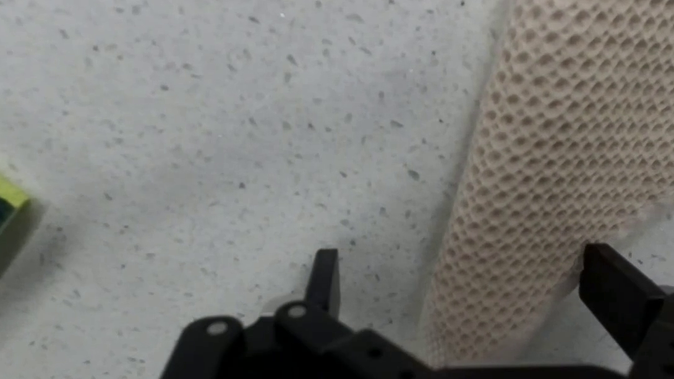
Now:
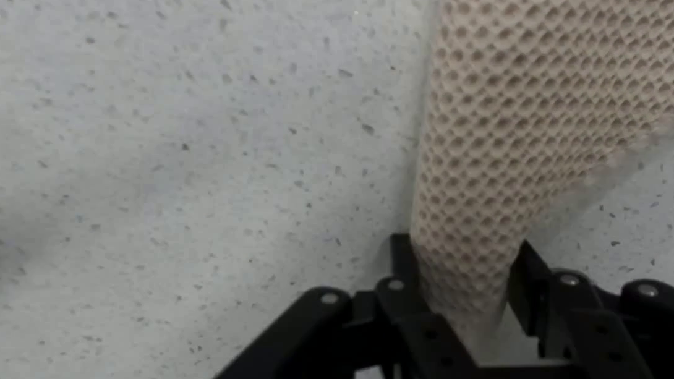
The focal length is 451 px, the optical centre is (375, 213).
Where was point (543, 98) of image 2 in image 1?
[583, 156]
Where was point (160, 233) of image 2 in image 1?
[210, 263]
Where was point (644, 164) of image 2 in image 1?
[672, 215]
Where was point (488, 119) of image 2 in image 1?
[530, 173]
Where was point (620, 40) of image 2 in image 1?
[653, 107]
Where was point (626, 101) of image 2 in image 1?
[657, 161]
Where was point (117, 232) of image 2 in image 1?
[170, 261]
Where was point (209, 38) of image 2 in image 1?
[273, 88]
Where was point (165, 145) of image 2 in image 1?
[223, 183]
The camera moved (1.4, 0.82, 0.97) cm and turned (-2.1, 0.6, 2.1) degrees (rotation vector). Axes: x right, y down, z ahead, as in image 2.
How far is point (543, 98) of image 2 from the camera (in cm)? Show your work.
Same point in image 1: (583, 156)
Lens distortion: small
With the camera's turn undone = (583, 156) rotated by (2.1, -0.6, -2.1) degrees = (576, 132)
Shift in y = 132 - 98 = 34 px
Pixels from centre = 132 - 213 = -81 px
Depth = (focal length * move down - pixels from centre * move ahead) / shift = (451 * 0.82 - (-81) * 0.97) / 34 = (369.82 - (-78.57)) / 34 = 448.39 / 34 = 13.2 cm
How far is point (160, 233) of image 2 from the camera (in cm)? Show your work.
Same point in image 1: (210, 263)
Lens distortion: small
With the camera's turn undone = (210, 263) rotated by (2.1, -0.6, -2.1) degrees = (207, 253)
Shift in x = 207 - 160 = 47 px
Pixels from centre = 207 - 375 = -168 px
Depth = (focal length * move right - pixels from centre * move ahead) / shift = (451 * 1.4 - (-168) * 0.97) / 47 = (631.4 - (-162.96)) / 47 = 794.36 / 47 = 16.9 cm
